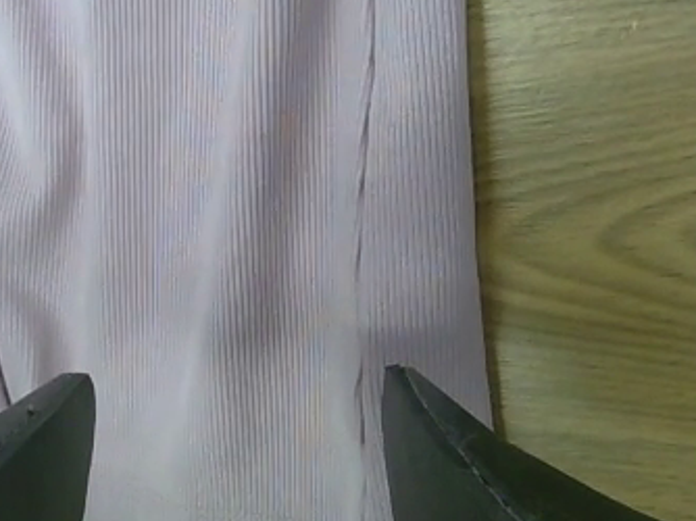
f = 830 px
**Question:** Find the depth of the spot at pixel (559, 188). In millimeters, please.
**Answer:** 175 millimeters.

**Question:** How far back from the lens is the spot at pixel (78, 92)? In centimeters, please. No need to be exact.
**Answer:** 23 centimeters.

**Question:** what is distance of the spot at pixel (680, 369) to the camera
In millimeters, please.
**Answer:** 174 millimeters.

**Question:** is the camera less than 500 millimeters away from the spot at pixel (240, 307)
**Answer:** Yes.

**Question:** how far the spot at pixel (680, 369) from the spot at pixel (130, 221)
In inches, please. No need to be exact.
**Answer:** 6 inches.

